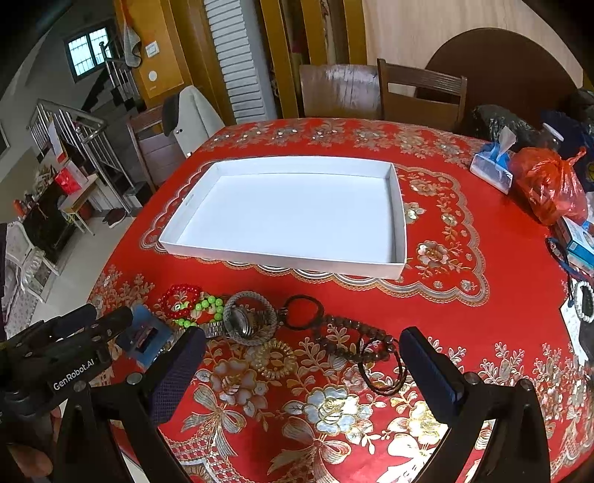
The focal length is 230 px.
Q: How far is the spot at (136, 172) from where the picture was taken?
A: 176.3cm.
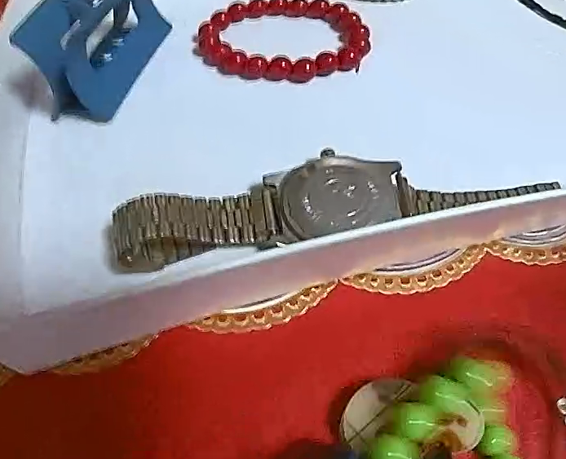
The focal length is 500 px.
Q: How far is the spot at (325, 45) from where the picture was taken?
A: 20.5cm.
